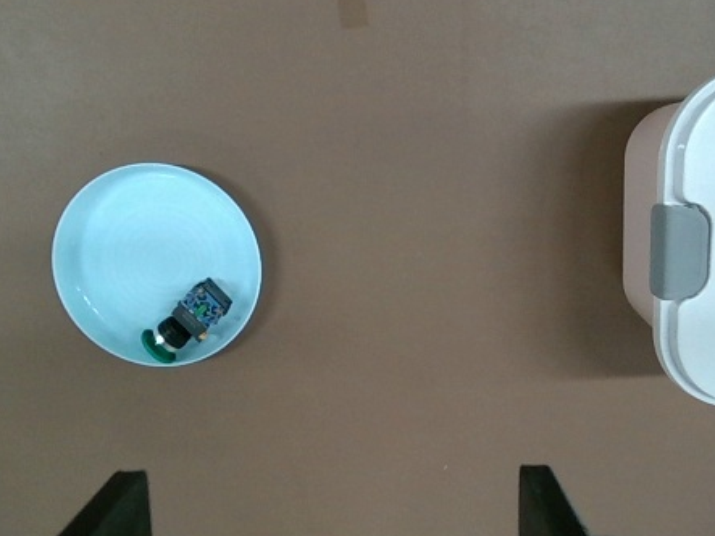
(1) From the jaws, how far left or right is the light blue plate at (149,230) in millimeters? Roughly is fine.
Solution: left by 196
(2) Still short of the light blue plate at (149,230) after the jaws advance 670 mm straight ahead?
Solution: No
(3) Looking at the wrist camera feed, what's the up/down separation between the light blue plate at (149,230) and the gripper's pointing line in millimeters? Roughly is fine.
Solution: up by 40
